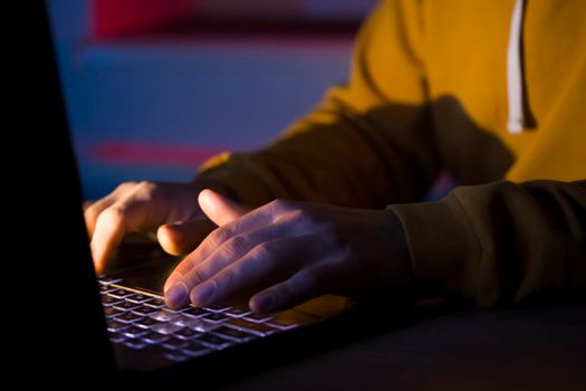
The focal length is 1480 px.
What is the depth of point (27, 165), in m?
0.842
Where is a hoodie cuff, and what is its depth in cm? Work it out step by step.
Pixel: (441, 247)
Endpoints: (423, 202), (461, 296)
Size in the image = sqrt((461 - 423)^2 + (296 - 202)^2) = 101 px
True size ≈ 7.5 cm
Distance = focal length * true size / size in the image = 1480 * 7.5 / 101 = 109.9 cm
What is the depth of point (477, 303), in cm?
109.9
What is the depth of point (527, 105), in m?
1.434
